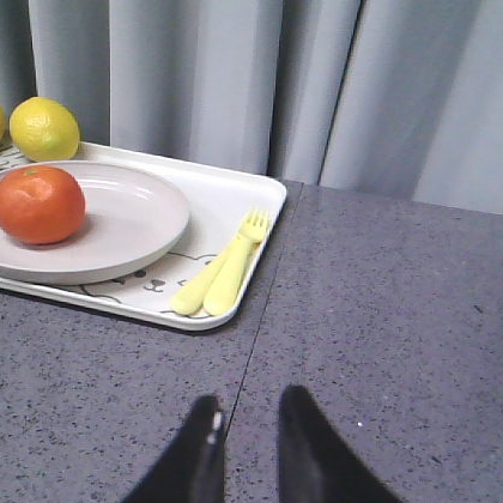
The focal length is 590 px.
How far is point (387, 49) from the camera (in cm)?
57.7
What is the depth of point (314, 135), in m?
0.633
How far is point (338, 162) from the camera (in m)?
0.645
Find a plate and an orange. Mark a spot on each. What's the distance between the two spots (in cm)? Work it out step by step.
Plate: pixel (137, 212), depth ≈ 55.9 cm
Orange: pixel (38, 200), depth ≈ 46.0 cm
Gap across the image ≈ 5.8 cm
Depth gap = 55.9 - 46.0 = 9.9 cm
Distance = √(gap across the image² + depth gap²) = √(5.8² + 9.9²) = 11.5 cm
